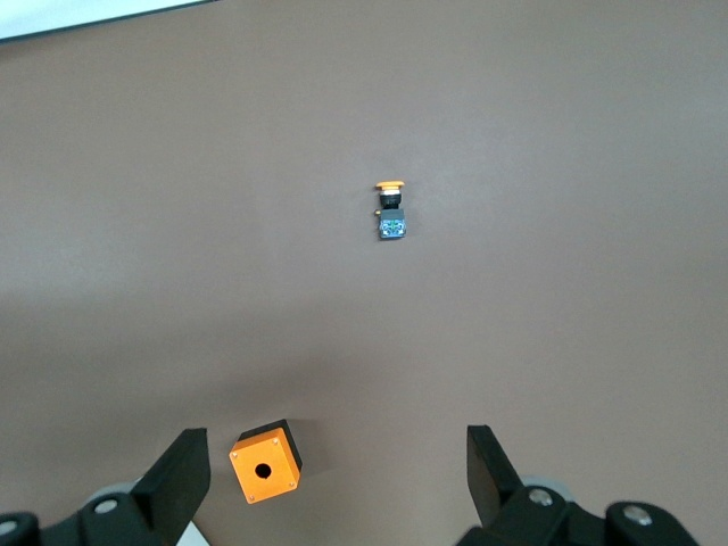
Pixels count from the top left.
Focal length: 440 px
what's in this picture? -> a plain grey-brown surface with an orange box with a hole in it and a small yellow-topped button part, seen between two black gripper fingers.
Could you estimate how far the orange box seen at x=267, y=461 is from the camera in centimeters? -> 59.2 centimeters.
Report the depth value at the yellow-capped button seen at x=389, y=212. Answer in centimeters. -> 60.0 centimeters.
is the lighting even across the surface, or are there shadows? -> it's a bit uneven, with soft shadows toward the lower left and some paler patches.
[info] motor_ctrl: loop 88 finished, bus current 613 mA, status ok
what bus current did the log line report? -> the log line reported a bus current of 613 mA.
